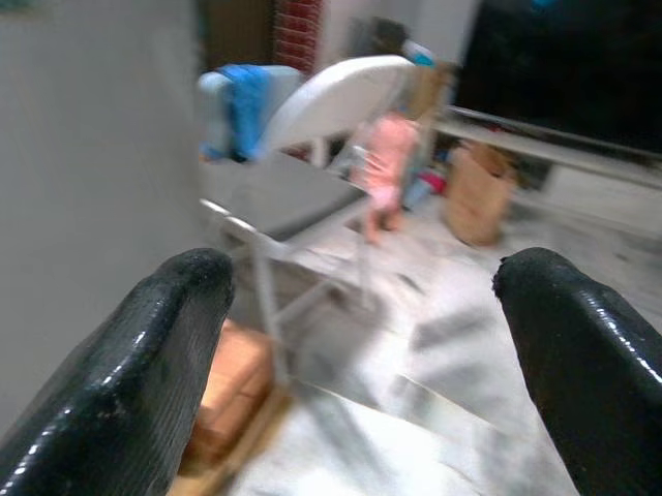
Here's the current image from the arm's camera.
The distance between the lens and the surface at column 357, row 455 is 88.9 centimetres.
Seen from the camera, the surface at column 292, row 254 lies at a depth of 86.8 centimetres.
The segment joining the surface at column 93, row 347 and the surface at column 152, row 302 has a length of 1.1 centimetres.
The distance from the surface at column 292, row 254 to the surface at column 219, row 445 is 39.6 centimetres.
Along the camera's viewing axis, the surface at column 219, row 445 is 79.7 centimetres out.
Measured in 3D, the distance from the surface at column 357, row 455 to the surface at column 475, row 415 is 32.2 centimetres.
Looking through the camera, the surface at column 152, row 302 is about 6.9 centimetres away.
